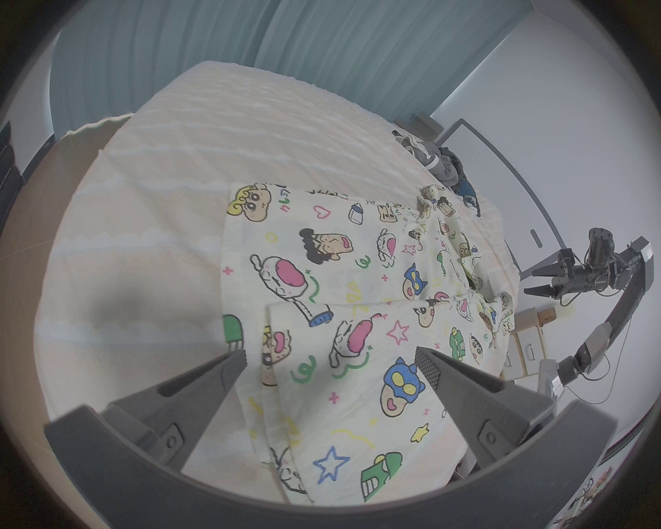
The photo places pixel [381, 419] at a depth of 0.106 m.
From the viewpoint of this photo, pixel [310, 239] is 0.182 m away.
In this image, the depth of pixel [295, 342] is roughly 0.119 m.
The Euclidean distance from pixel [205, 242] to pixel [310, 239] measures 0.099 m.
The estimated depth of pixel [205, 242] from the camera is 0.130 m.
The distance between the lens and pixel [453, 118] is 1.199 m.
